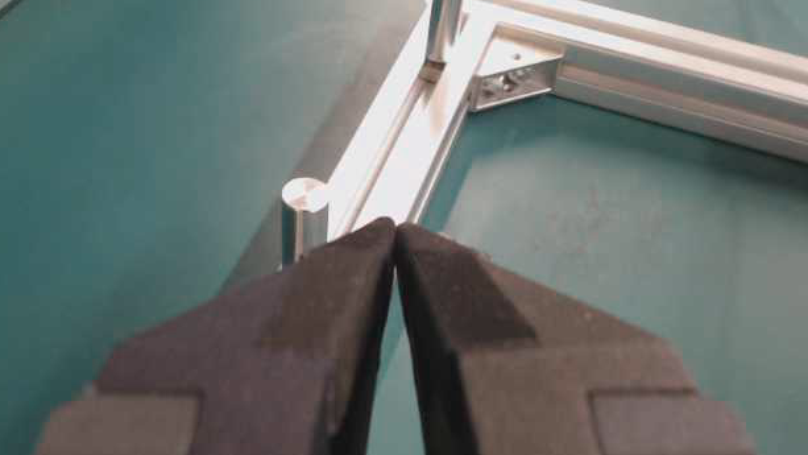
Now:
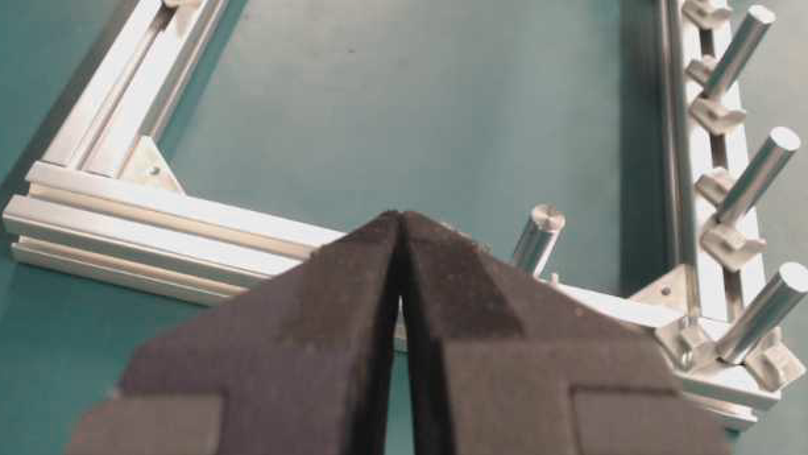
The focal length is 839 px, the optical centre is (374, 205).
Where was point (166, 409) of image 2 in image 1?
on the gripper
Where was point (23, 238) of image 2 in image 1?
out of view
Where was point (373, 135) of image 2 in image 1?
out of view
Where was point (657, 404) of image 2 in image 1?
on the gripper
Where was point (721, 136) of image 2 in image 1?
out of view
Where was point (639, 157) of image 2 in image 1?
out of view
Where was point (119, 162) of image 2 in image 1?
out of view
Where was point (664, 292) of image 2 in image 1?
out of view
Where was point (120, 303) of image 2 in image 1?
out of view
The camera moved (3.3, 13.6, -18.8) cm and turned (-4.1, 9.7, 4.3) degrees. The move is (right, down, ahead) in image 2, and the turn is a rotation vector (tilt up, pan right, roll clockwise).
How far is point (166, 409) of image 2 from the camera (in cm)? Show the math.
Match in image 1: it moves with the camera, so can't triangulate
Depth by eye ≈ 7.4 cm
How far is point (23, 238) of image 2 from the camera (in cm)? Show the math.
Match in image 1: out of view, so can't triangulate
Depth by eye ≈ 32.5 cm
